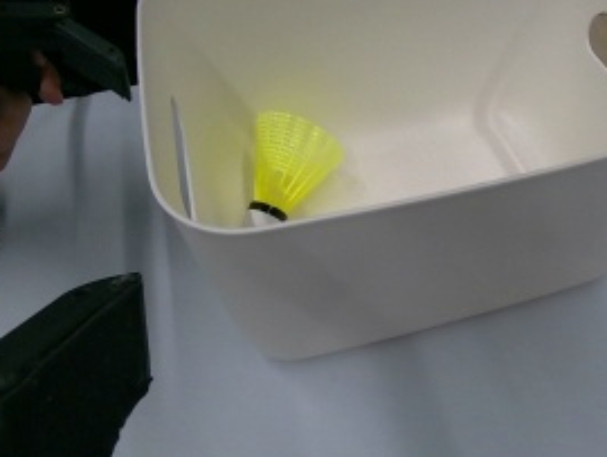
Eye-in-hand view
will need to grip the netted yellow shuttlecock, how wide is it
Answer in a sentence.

It's about 51 millimeters across.

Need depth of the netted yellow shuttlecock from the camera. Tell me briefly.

Depth: 315 millimeters.

